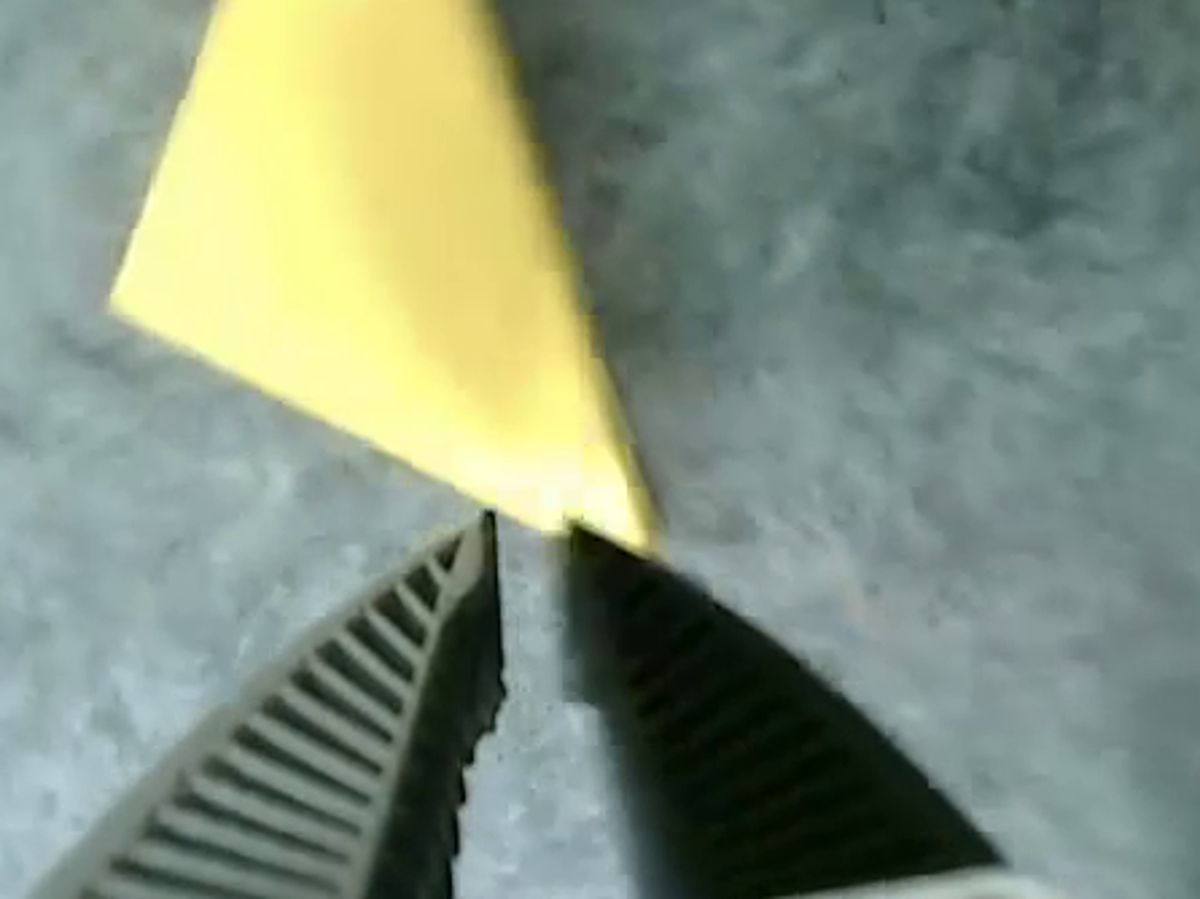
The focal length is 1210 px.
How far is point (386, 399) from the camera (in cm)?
14.1
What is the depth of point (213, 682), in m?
0.16
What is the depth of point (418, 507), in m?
0.15
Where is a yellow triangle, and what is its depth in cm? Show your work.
Location: (348, 238)
Edges: (121, 267), (526, 136)
Size in pixels = sqrt((526 - 121)^2 + (267 - 136)^2) = 426 px
Physical size ≈ 4.8 cm
Depth = focal length * physical size / size in pixels = 1210 * 4.8 / 426 = 13.6 cm
